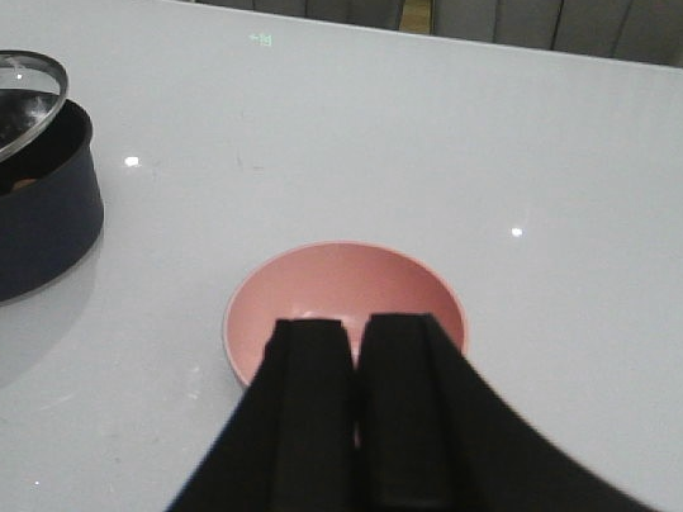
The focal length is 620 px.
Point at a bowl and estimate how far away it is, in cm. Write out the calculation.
Position in the image: (346, 283)
Edge pixels: (225, 322), (449, 288)
Size in the image = √((449 − 225)² + (322 − 288)²) = 227 px
Real size ≈ 13.3 cm
Depth = focal length × real size / size in the image = 620 × 13.3 / 227 = 36.3 cm
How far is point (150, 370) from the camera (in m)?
0.387
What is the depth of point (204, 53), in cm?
79.9
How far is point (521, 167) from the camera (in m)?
0.592
